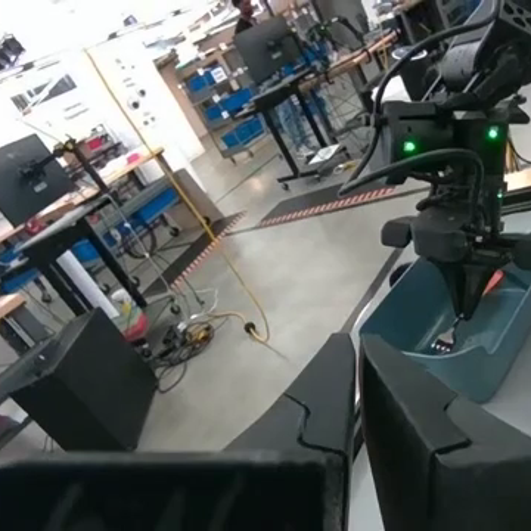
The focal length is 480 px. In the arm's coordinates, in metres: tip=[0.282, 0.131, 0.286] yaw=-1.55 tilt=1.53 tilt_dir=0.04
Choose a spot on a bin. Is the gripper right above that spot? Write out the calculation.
Bin: at (500, 347)
Where the gripper would land: below the image
Offset right in the image: about 0.068 m
Offset up in the image: about 0.290 m
Image right, in the arm's axes = (cos(yaw), sin(yaw)) = (cos(-1.55), sin(-1.55)) = (0.021, -1.000)
Image up, in the arm's axes = (-sin(yaw), cos(yaw)) = (1.000, 0.021)
Move = offset right * image right + offset up * image up = 0.068 * (0.021, -1.000) + 0.290 * (1.000, 0.021) = (0.291, -0.062) m
New position = tip + move = (0.282, 0.131) + (0.291, -0.062) = (0.573, 0.069) m
Distance to move = sqrt(0.291^2 + (-0.062)^2) = 0.298 m
Lined up (within 0.02 m)? 0.298 >= 0.02, so no
